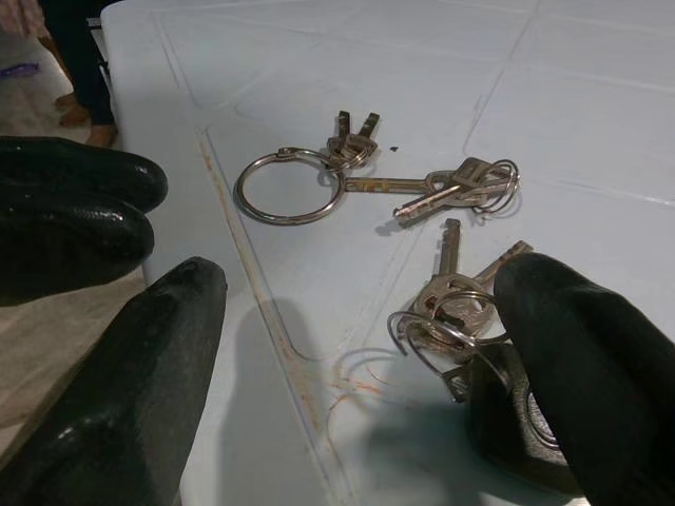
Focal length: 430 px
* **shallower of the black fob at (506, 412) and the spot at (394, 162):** The black fob at (506, 412).
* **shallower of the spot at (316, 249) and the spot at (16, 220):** The spot at (16, 220).
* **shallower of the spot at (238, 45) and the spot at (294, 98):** The spot at (294, 98).
